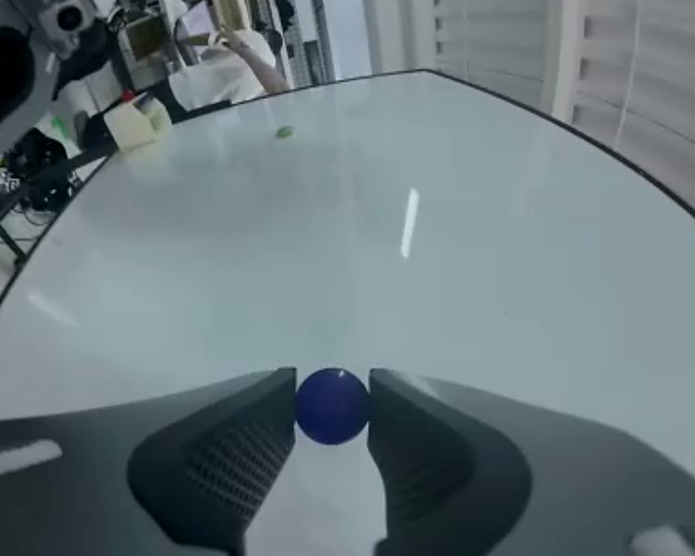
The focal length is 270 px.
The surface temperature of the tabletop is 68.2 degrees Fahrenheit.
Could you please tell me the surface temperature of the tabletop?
The surface temperature of the tabletop is 68.2 degrees Fahrenheit.

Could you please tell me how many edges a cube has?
Twelve edges

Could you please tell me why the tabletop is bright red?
The tabletop isn't red; it is a pale, whitish colour.

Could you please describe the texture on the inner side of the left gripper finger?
A grid-like, ridged texture

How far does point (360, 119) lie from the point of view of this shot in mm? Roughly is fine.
423 millimetres

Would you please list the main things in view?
Gripper fingers, a round blue object, a pale table, a small green object, white slatted blinds, a person's arm

